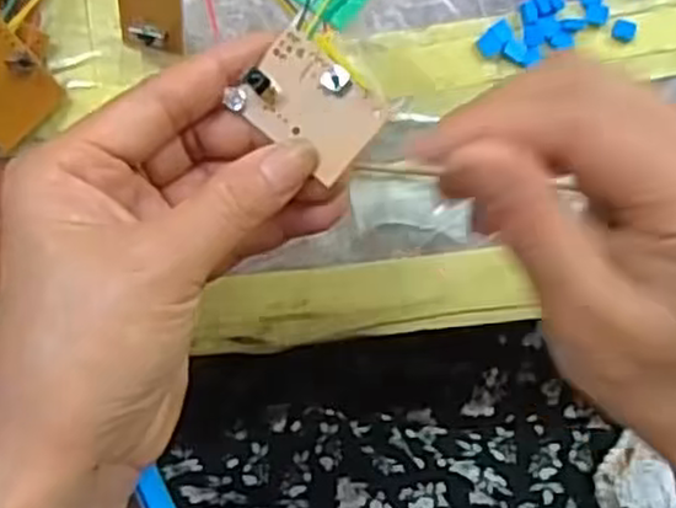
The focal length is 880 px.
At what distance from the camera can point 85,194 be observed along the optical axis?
0.792 ft

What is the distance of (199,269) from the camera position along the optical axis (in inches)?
9.23

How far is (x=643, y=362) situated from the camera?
22.4 centimetres

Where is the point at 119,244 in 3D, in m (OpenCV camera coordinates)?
(-0.056, -0.003, 0.229)

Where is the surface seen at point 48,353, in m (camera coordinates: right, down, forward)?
(-0.073, 0.025, 0.223)

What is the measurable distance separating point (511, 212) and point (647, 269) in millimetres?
35

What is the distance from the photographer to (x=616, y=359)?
226 millimetres

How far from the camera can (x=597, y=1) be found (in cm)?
33.7

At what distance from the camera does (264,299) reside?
0.33m

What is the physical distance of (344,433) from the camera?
368 millimetres

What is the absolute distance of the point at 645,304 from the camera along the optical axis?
21.5 centimetres

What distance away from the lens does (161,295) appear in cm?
22.7

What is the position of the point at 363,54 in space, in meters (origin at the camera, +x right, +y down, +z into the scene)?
(0.009, -0.074, 0.328)

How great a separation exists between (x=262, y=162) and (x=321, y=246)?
3.28 inches
